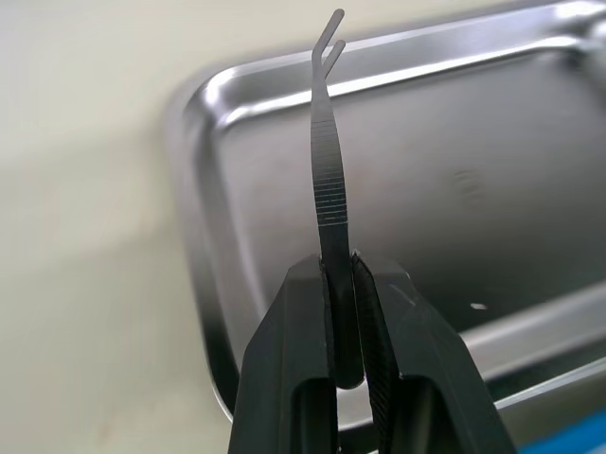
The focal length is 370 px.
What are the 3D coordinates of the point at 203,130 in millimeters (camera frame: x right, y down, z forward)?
(-62, -59, 226)

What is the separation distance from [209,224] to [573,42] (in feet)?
0.96

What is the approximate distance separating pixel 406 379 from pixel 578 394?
0.493 ft

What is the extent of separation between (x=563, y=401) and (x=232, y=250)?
0.529 ft

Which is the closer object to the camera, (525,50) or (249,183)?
(249,183)

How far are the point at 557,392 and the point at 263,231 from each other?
0.15 metres

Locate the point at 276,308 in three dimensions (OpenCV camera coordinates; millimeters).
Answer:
(-6, 16, 74)

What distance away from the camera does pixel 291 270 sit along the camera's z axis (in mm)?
85

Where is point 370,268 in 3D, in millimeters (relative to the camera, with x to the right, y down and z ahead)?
(14, 9, 80)

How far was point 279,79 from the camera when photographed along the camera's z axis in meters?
0.24

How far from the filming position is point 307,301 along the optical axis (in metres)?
0.07

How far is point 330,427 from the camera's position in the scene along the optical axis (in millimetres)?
59

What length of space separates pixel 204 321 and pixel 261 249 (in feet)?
0.14

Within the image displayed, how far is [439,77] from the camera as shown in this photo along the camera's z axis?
25.7 cm

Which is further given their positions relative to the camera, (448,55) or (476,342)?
(448,55)

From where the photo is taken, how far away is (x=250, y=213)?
0.641 feet

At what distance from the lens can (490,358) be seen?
16.5 centimetres

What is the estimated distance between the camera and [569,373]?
0.530 ft

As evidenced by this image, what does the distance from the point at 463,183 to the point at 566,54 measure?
15.4 centimetres

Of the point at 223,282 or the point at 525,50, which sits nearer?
the point at 223,282

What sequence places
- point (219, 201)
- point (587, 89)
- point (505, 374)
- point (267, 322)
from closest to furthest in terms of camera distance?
point (267, 322) < point (505, 374) < point (219, 201) < point (587, 89)

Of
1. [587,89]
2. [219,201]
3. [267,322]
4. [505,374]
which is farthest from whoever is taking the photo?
[587,89]

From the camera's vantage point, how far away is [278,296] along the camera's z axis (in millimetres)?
77
